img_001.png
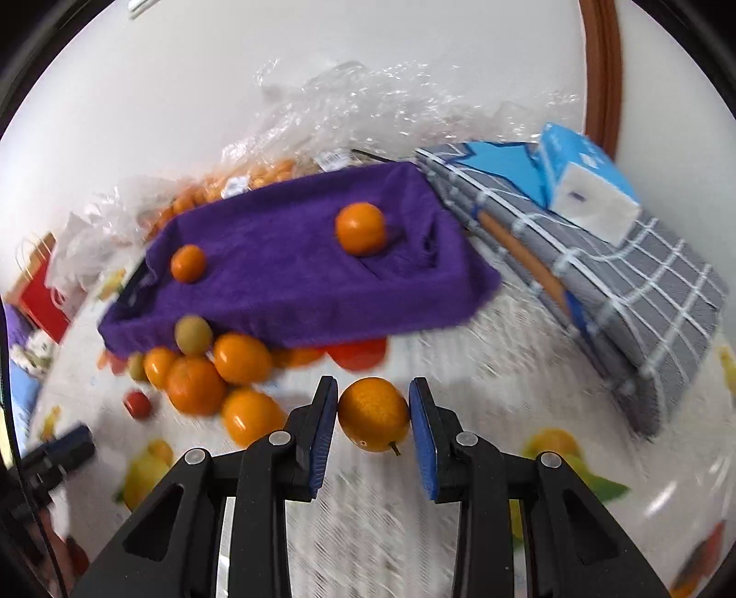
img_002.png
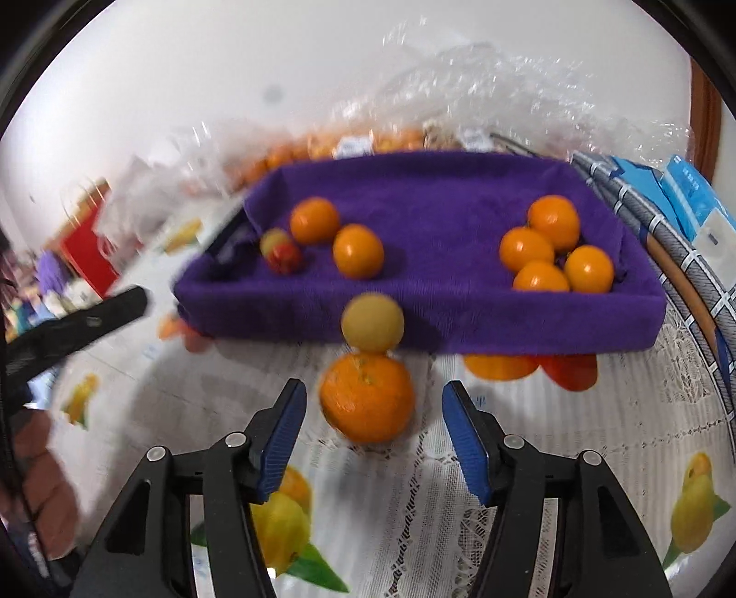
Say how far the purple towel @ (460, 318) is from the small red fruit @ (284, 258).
5.0 inches
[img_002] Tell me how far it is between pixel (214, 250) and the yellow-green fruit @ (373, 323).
6.6 inches
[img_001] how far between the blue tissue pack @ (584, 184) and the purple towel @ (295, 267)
10.3 inches
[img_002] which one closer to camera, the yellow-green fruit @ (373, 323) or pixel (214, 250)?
The yellow-green fruit @ (373, 323)
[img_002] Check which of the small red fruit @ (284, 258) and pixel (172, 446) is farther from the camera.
The small red fruit @ (284, 258)
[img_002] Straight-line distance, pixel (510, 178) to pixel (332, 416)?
10.7 inches
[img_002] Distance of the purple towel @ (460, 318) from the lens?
5.0 inches
